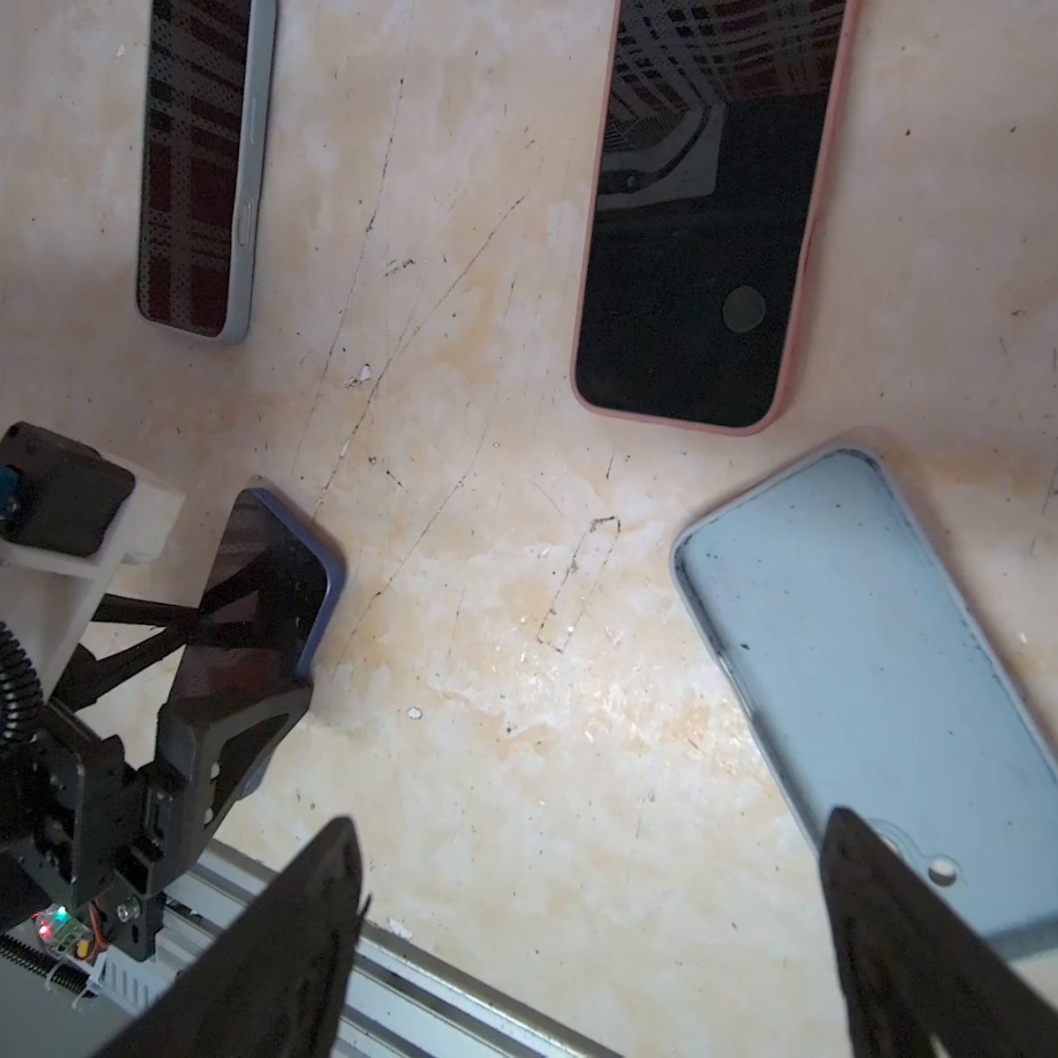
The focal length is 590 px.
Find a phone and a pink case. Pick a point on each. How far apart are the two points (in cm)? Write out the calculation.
Phone: at (726, 75), depth ≈ 18.0 cm
Pink case: at (778, 409), depth ≈ 18.8 cm
Offset in the image plane ≈ 9.6 cm
Depth offset = 18.8 - 18.0 = 0.8 cm
Straight-line distance = sqrt(offset in the image plane^2 + depth offset^2) = sqrt(9.6^2 + 0.8^2) = 9.6 cm
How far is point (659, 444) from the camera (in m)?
0.210
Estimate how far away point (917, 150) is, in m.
0.171
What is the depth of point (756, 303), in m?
0.183
